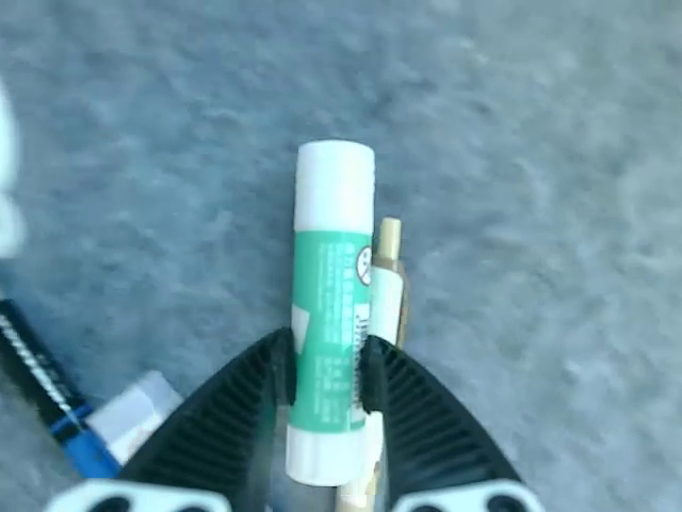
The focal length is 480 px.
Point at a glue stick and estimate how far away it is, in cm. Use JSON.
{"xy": [335, 173], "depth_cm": 12.3}
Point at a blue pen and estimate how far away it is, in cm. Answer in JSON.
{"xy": [27, 362], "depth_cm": 12.5}
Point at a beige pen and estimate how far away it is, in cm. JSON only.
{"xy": [356, 495], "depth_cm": 13.2}
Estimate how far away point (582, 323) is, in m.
0.14
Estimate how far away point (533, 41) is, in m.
0.14
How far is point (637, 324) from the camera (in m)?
0.14
